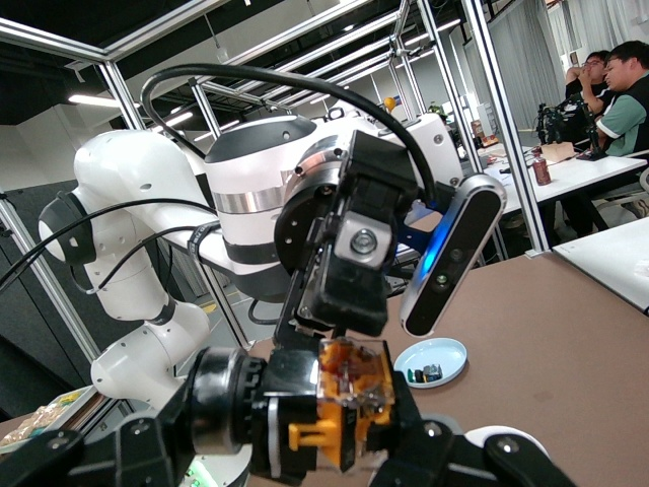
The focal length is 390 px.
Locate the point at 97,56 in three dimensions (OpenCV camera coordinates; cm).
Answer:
(-77.4, -63.8, 131.3)

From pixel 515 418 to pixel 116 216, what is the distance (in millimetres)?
759

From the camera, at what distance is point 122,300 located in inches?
24.25

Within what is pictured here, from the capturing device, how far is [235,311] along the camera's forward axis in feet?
5.23

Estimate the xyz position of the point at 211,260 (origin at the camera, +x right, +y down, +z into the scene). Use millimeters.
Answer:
(-119, 16, 405)

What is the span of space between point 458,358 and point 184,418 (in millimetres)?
937

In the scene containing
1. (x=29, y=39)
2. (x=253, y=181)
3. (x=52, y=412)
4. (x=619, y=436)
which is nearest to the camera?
(x=253, y=181)

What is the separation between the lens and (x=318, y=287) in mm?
156

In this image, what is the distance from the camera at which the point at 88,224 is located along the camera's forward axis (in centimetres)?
46.7

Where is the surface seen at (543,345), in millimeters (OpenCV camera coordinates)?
(496, 230, 894)

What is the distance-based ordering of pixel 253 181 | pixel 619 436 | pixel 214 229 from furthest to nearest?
pixel 619 436
pixel 214 229
pixel 253 181

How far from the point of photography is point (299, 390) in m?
0.12

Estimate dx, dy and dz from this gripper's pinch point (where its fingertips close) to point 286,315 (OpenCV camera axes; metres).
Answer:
(-0.014, -0.016, 0.080)

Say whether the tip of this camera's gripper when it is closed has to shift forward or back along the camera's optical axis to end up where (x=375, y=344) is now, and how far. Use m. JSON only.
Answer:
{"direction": "back", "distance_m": 0.022}

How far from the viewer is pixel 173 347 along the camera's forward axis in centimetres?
73.2

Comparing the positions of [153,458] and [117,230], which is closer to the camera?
[153,458]

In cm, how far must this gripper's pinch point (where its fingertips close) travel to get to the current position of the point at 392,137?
14.7

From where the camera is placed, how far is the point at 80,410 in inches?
58.48

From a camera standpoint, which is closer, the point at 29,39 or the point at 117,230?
the point at 117,230

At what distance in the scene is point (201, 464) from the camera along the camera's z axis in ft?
2.70

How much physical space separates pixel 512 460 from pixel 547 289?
45.60 inches

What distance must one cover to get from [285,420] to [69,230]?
44.3 cm

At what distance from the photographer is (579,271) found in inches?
44.50

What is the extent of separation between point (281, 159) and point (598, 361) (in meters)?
0.81

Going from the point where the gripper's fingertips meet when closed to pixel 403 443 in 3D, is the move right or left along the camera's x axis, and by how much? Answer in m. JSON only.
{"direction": "right", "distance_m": 0.032}

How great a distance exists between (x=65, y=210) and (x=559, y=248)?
139.3 centimetres

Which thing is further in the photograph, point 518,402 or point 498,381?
point 498,381
